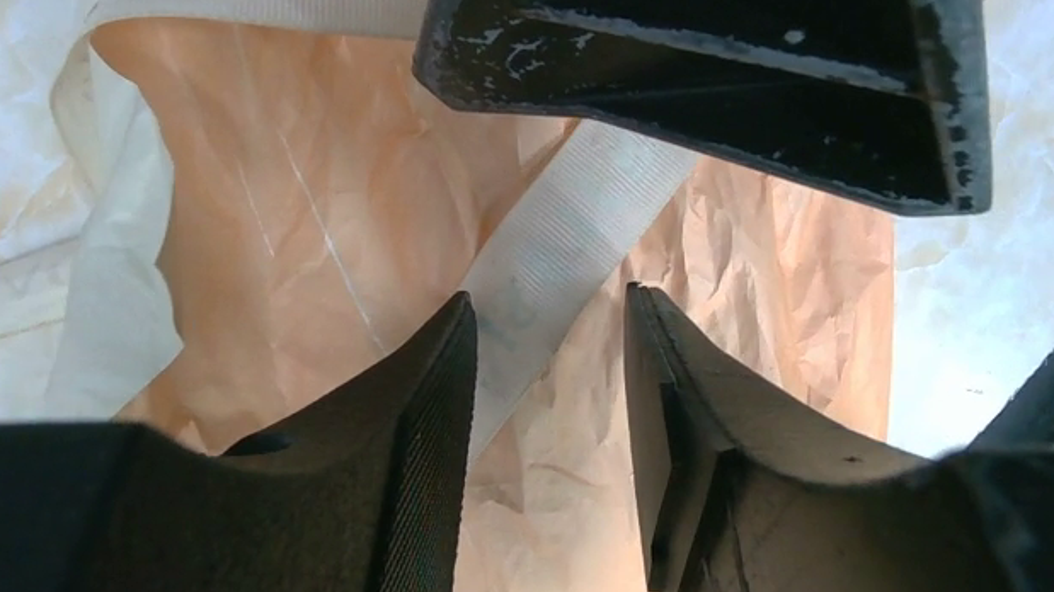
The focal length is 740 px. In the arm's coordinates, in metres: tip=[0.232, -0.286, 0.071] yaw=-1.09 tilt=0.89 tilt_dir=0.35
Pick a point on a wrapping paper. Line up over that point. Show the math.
Wrapping paper: at (348, 186)
Where the gripper would land: (557, 305)
Gap right in the picture ≈ -0.043 m
Gap up in the picture ≈ 0.024 m
Picture right, in the arm's axes = (cos(yaw), sin(yaw)) = (cos(-1.09), sin(-1.09)) = (0.462, -0.887)
Picture up, in the arm's axes = (-sin(yaw), cos(yaw)) = (0.887, 0.462)
Move = gap right × picture right + gap up × picture up = -0.043 × (0.462, -0.887) + 0.024 × (0.887, 0.462) = (0.001, 0.049) m
New position = tip + move = (0.232, -0.286) + (0.001, 0.049) = (0.233, -0.237) m
Distance to move = √(0.001² + 0.049²) = 0.049 m
Lined up to begin with (within 0.02 m)? 0.049 ≥ 0.02, so no
